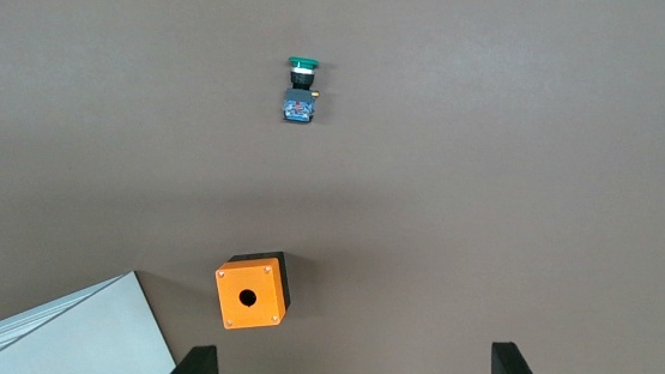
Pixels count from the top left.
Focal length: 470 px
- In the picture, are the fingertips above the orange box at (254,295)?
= no
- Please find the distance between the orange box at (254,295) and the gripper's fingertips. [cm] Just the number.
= 45.0
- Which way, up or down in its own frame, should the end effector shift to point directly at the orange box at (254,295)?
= down
